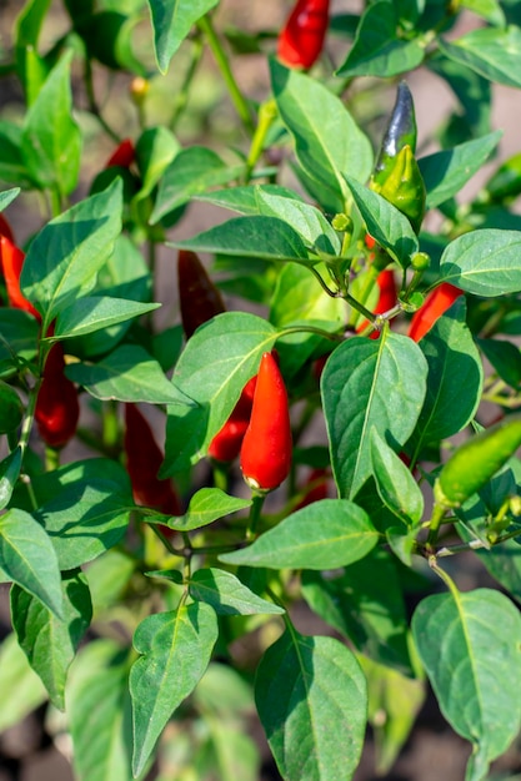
Prompt: how far is the dark red chili pepper located at <267, 431> from the green chili pepper located at <397, 132> in real life
A: 173 millimetres
B: 561 millimetres
C: 96 millimetres
D: 312 millimetres
Response: C

Prompt: In terms of depth, which comes first from the camera: the green leaf located at <168, 669> or the point at <200, 161>?
A: the point at <200, 161>
B: the green leaf located at <168, 669>
Response: B

Prompt: What distance is the dark red chili pepper located at <267, 431> from the camera at?
A: 414 millimetres
B: 166 millimetres
C: 262 millimetres
Response: A

Prompt: Tell me the distance from the viewpoint to the green chili pepper located at <397, 132>.
A: 866 millimetres
B: 412 millimetres
C: 93 millimetres
D: 196 millimetres
Response: B

Prompt: At what distance from the camera does the point at <267, 428> appear?
A: 764 millimetres
B: 413 millimetres
C: 1415 millimetres
Response: B

Prompt: Need depth of the point at <370, 605> from the camera.
A: 967 millimetres
B: 519 millimetres
Response: B

Prompt: I want to know how far the point at <163, 485> is from the camera.
A: 478 millimetres
B: 303 millimetres
C: 757 millimetres
Response: A

